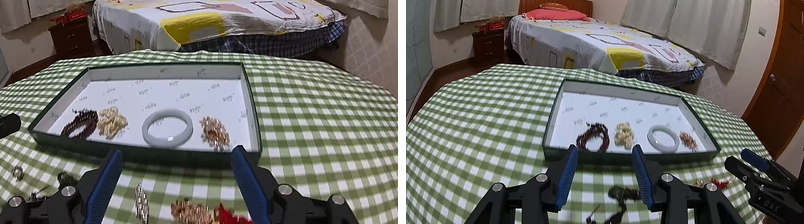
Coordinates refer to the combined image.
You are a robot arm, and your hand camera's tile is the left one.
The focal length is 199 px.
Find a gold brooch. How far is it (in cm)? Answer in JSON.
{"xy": [215, 132], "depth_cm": 24.7}
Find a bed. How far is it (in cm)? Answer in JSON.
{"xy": [214, 18], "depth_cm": 60.4}
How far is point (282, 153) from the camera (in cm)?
21.7
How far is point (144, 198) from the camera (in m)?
0.189
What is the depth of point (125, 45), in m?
0.995
